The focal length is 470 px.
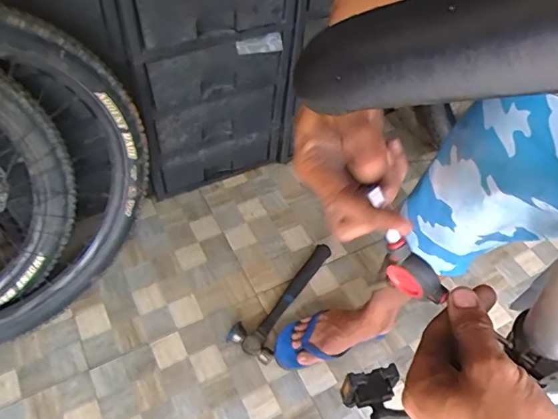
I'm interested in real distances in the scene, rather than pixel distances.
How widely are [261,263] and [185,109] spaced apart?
1.382ft

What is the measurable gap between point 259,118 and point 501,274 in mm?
754

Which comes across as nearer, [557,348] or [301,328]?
[557,348]

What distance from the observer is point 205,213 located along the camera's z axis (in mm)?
1272

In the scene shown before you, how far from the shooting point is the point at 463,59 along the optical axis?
14.8 centimetres

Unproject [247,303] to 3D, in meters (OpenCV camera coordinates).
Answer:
(-0.074, 0.226, 1.121)

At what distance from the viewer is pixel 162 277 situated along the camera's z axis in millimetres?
1132

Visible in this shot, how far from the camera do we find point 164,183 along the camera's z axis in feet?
4.012

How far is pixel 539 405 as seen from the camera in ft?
0.790

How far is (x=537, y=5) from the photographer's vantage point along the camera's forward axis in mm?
137

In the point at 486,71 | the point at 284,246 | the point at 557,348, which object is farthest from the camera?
the point at 284,246

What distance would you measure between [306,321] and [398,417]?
460mm

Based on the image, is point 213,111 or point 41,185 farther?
point 213,111

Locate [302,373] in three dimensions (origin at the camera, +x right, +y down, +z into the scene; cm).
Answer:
(5.0, 35.5, 101.4)

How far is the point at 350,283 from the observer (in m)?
1.162

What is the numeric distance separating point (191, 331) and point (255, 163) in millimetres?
527

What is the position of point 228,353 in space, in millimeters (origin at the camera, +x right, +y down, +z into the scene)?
(-112, 319, 1041)

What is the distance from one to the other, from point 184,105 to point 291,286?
491mm

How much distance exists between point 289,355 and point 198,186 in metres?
0.532

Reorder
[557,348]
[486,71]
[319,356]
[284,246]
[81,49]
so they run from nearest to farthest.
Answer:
1. [486,71]
2. [557,348]
3. [81,49]
4. [319,356]
5. [284,246]

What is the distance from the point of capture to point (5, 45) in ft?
2.326

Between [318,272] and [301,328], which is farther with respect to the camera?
[318,272]

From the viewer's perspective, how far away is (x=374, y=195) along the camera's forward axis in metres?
0.303
